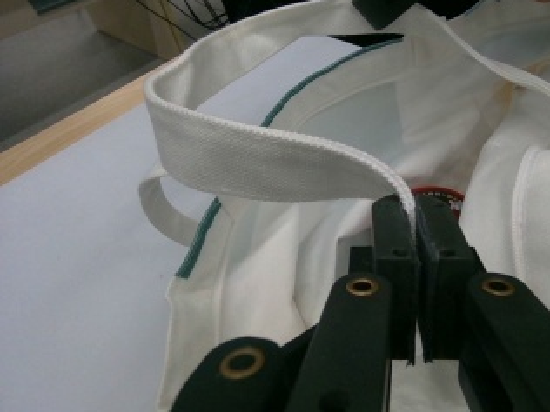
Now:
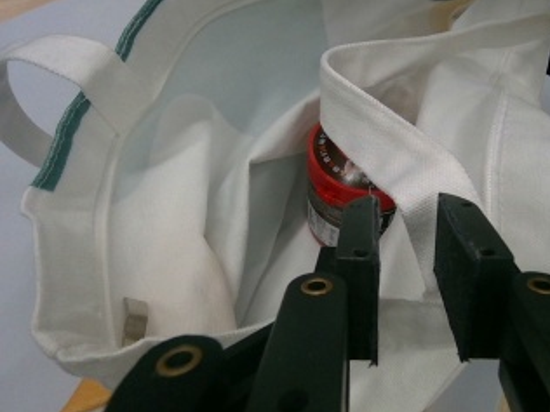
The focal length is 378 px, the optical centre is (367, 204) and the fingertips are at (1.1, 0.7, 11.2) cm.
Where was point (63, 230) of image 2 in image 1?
[191, 308]
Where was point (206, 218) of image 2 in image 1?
[294, 285]
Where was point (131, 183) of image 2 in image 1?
[241, 261]
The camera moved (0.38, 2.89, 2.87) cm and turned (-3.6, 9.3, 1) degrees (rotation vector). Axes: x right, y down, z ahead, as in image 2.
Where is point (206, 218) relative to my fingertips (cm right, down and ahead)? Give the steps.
In image 1: (294, 285)
Lens distortion: small
Without the rotation = (294, 285) rotated by (3.6, -9.3, -1) degrees = (230, 265)
Disparity in y = 265 - 218 = 47 px
Pixels from centre = 265 - 204 = 61 px
Depth = (focal length * move down - pixels from centre * move ahead) / disparity = (378 * 2.89 - 61 * 2.87) / 47 = (1092.42 - 175.07) / 47 = 917.35 / 47 = 19.5 cm
Right of the camera = (x - centre x) * depth / focal length = (206 - 367) * 19.5 / 378 = -8.3 cm
Down from the camera = (y - centre y) * depth / focal length = (218 - 204) * 19.5 / 378 = 0.7 cm
Offset = (right, down, depth) - fingertips = (-8.3, 0.7, 19.5) - (1.1, 0.7, 11.2) = (-9.4, 0.0, 8.3) cm
Between the fingers? no
